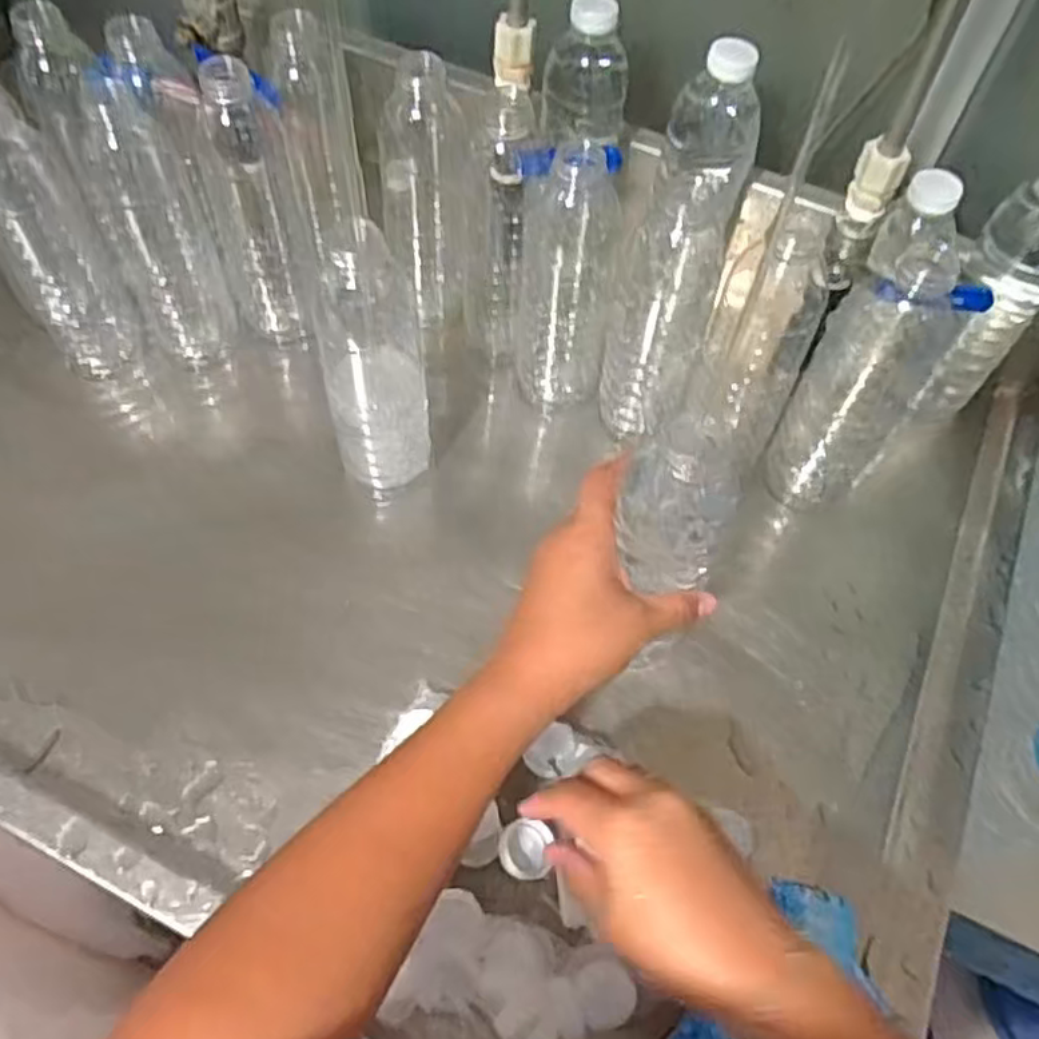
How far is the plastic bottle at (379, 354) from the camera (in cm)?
54.4
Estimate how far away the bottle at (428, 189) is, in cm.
61.8
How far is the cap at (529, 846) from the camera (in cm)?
48.4
